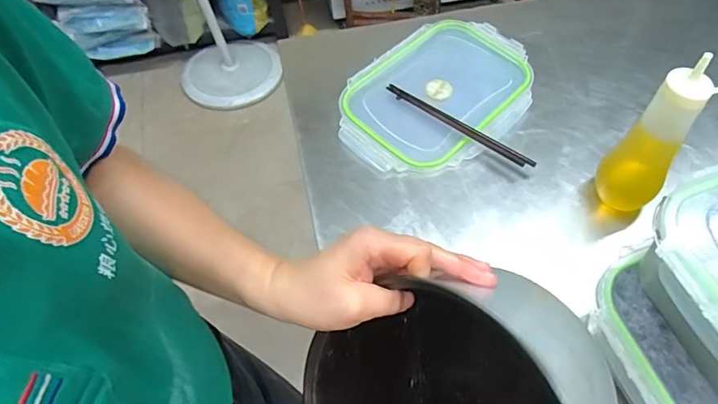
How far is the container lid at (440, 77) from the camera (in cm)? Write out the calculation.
Edge pixels: (338, 99), (532, 99)
Actual span: about 29.2 cm
Apparent span = 532 - 338 = 194 px
Focal length: about 480 px
Distance = focal length * actual span / apparent span = 480 * 29.2 / 194 = 72.2 cm
